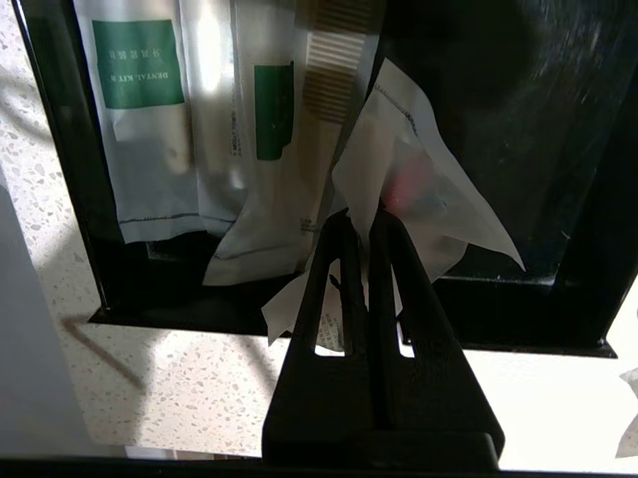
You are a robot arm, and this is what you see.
1. Give me the range from the camera to the green label at (139, 66). Give it in centimetres.
15.1 centimeters
2. From this vantage point, how far off is pixel (86, 35) (centimetres)?
14.6 centimeters
3. Given pixel (624, 198) and pixel (28, 170), return the one farther from the camera.
pixel (28, 170)
4. what depth is pixel (219, 177) at
Give it in centimetres.
17.5 centimeters
5. how far away is pixel (613, 413) from the camera in this shot
Give it in centimetres.
25.3 centimeters
6. Depth estimate for pixel (94, 192), please. Give it in centimetres.
16.7 centimeters
